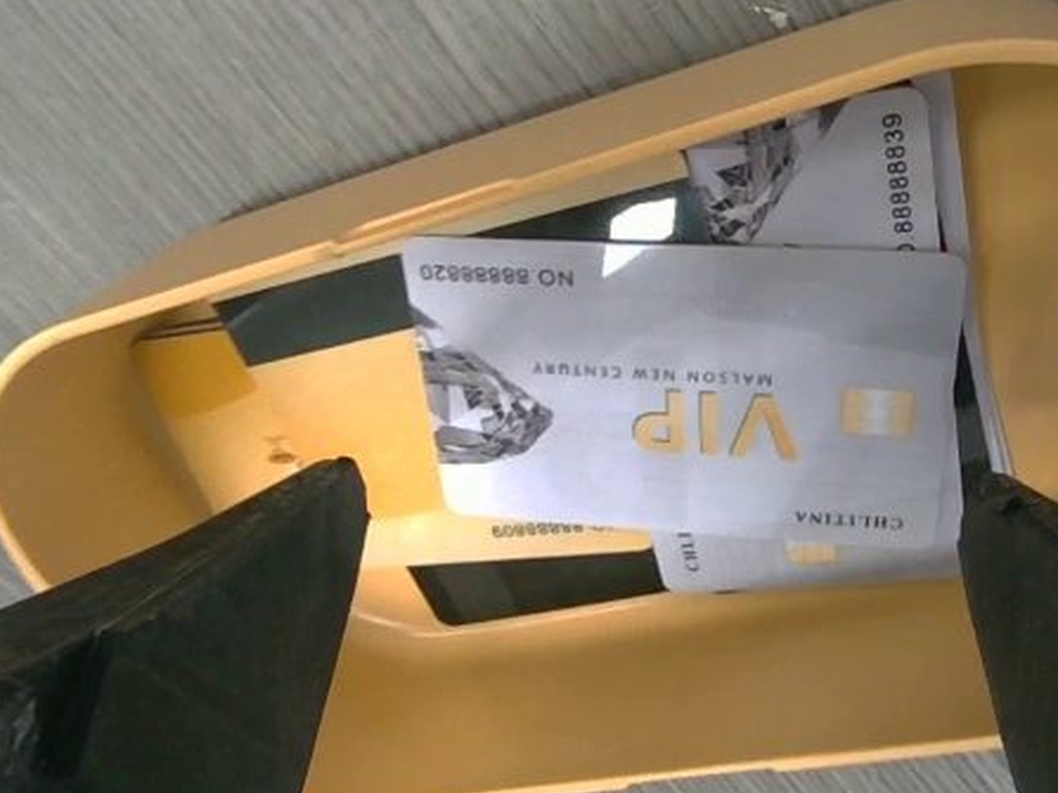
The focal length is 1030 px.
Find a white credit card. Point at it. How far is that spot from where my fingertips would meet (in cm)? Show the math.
Where the fingertips would meet: pixel (655, 492), depth ≈ 14.9 cm
White credit card: pixel (685, 389), depth ≈ 16.3 cm
Forward = object depth − fingertip depth = 16.3 − 14.9 = 1.4 cm
Right of the fingertips ≈ 0.4 cm
Down from the fingertips ≈ -1.5 cm
Total distance = √(forward² + right² + down²) = √(1.4² + 0.4² + (-1.5)²) = 2.1 cm
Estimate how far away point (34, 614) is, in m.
0.092
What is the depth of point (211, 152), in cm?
17.0
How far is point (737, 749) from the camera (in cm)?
16.4
